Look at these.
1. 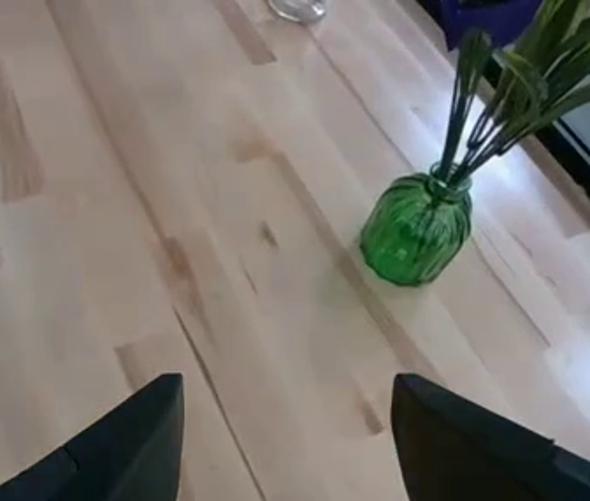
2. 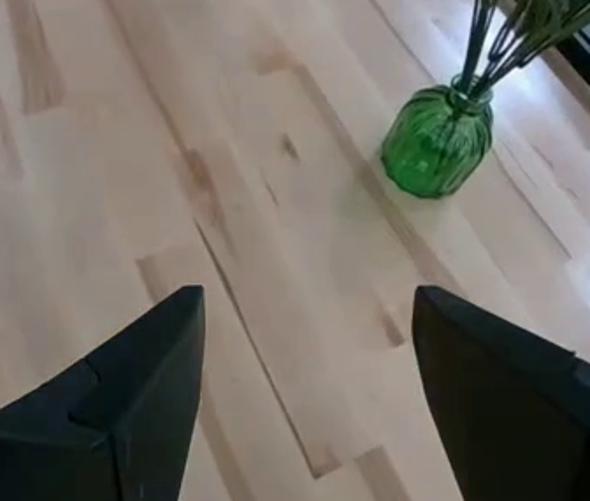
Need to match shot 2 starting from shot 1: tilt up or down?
down
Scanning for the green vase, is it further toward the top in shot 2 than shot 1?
yes
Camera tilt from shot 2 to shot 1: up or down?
up
